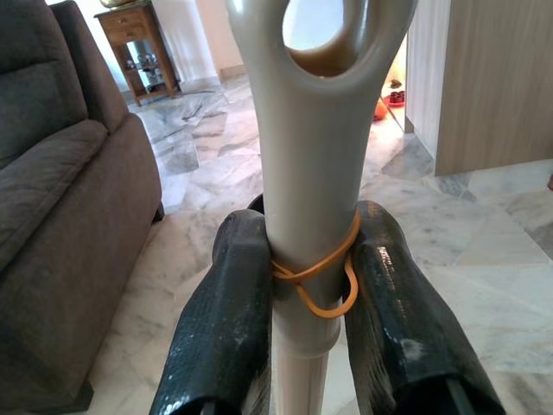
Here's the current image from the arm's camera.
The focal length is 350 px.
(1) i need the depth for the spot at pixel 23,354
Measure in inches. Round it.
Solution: 32 in
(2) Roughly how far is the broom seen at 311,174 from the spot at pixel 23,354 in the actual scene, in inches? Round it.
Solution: 40 in
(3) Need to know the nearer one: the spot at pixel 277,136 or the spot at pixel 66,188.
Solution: the spot at pixel 277,136
